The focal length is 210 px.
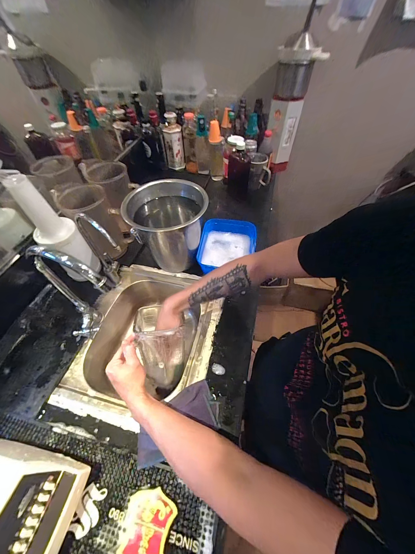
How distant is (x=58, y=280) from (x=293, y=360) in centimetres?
52.7

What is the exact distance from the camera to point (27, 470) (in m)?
0.30

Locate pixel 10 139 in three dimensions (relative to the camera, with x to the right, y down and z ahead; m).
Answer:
(-1.488, -1.036, 1.549)

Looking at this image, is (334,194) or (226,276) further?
(334,194)

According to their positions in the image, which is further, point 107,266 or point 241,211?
point 241,211

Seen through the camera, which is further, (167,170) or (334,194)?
(334,194)

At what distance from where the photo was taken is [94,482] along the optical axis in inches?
14.64

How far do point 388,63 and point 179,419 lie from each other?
51.55 inches

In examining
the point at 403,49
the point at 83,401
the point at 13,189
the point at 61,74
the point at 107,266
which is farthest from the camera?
the point at 61,74

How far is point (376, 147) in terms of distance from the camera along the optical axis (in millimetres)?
1088

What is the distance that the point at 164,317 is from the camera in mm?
465

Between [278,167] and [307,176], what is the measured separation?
0.24 meters

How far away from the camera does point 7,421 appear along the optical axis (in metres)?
0.43

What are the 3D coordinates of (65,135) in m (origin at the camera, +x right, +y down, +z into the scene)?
(-0.743, -0.742, 1.073)

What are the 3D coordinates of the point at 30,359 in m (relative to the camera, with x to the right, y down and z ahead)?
(-0.428, 0.200, 0.498)

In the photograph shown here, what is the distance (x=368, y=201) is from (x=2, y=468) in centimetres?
160.5

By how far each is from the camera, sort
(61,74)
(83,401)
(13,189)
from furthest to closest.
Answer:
(61,74) → (83,401) → (13,189)

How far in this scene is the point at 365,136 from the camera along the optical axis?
1.03 m

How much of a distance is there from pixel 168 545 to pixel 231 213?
3.611 ft

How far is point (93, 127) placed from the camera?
104.4 centimetres

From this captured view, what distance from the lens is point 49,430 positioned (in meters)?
0.42

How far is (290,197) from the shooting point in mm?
1182

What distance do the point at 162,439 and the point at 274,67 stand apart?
1.22m
